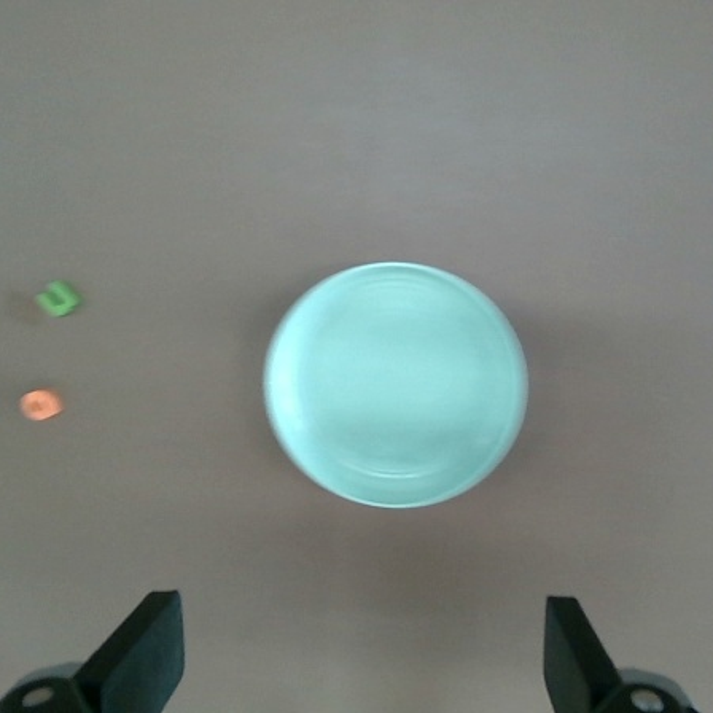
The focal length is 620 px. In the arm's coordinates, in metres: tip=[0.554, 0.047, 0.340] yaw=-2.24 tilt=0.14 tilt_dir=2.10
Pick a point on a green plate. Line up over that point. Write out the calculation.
Green plate: at (395, 382)
Where the gripper would land: (413, 357)
Offset right in the image ≈ -0.014 m
Offset up in the image ≈ -0.021 m
Image right, in the arm's axes = (cos(yaw), sin(yaw)) = (cos(-2.24), sin(-2.24)) = (-0.620, -0.784)
Image up, in the arm's axes = (-sin(yaw), cos(yaw)) = (0.784, -0.620)
Move = offset right * image right + offset up * image up = -0.014 * (-0.620, -0.784) + (-0.021) * (0.784, -0.620) = (-0.008, 0.024) m
Goal = tip + move = (0.554, 0.047) + (-0.008, 0.024) = (0.546, 0.071) m
Length of the move = sqrt((-0.008)^2 + 0.024^2) = 0.025 m
Lined up before moving (within 0.02 m)? 0.025 >= 0.02, so no
